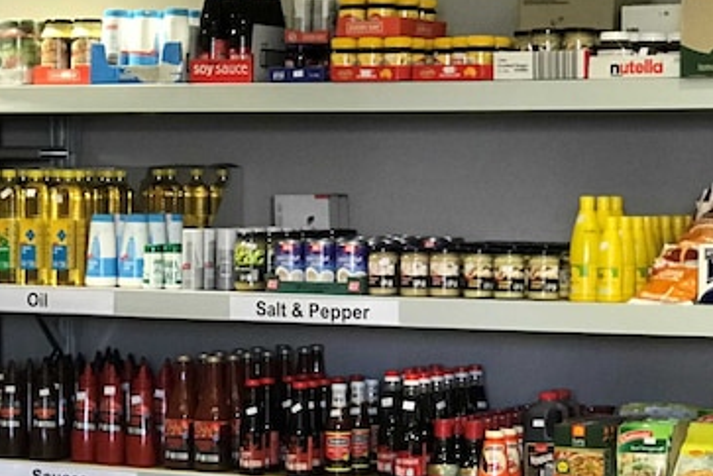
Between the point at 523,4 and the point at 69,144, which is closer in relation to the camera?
the point at 523,4

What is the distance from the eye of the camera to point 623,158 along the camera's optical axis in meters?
5.37

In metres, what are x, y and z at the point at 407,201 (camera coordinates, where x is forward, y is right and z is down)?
(5.62, 0.14, -0.10)

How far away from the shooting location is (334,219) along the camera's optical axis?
18.6ft

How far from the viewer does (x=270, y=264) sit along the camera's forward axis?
17.5 feet

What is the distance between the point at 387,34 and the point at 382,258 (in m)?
0.55

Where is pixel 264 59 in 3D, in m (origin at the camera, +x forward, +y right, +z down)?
(5.35, -0.24, -0.46)

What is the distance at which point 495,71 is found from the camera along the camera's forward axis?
5.02 metres

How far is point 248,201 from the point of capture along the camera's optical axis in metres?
5.82

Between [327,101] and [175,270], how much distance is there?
63 cm

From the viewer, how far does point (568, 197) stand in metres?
5.42

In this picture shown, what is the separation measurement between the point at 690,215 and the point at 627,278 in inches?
14.8

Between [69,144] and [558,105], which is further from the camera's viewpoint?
[69,144]

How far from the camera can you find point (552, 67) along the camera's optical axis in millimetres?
4950

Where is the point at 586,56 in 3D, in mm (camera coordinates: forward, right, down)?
(4925, 535, -424)

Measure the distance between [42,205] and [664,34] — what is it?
5.74 ft

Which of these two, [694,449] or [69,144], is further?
[69,144]

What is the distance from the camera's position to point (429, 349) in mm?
5618

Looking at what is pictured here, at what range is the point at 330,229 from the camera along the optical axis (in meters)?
5.55

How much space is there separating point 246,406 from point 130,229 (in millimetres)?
559

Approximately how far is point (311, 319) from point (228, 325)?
0.75m
